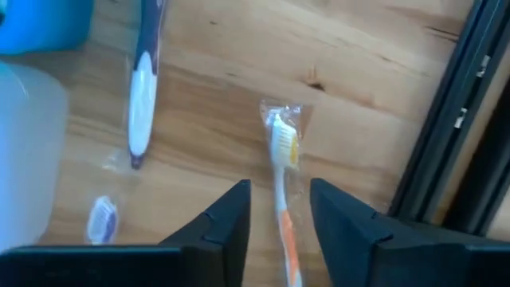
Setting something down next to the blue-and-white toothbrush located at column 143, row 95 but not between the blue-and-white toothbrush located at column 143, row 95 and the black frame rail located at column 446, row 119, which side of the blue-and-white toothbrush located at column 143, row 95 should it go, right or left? left
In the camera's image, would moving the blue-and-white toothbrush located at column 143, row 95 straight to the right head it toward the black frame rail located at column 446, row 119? yes
